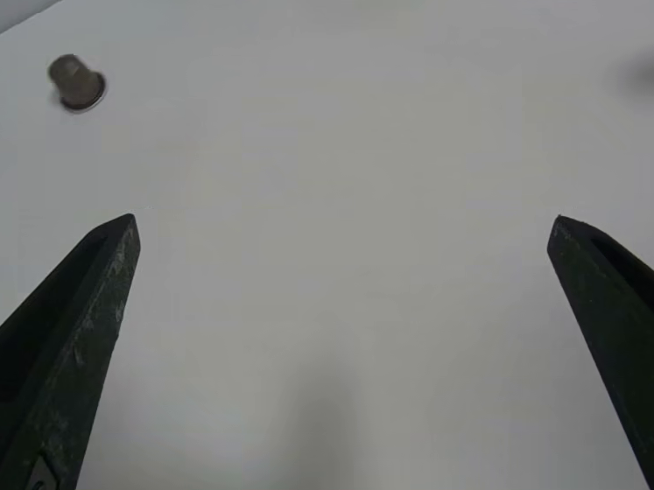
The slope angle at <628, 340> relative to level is 77 degrees.
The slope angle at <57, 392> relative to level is 76 degrees.
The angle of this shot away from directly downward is 29 degrees.
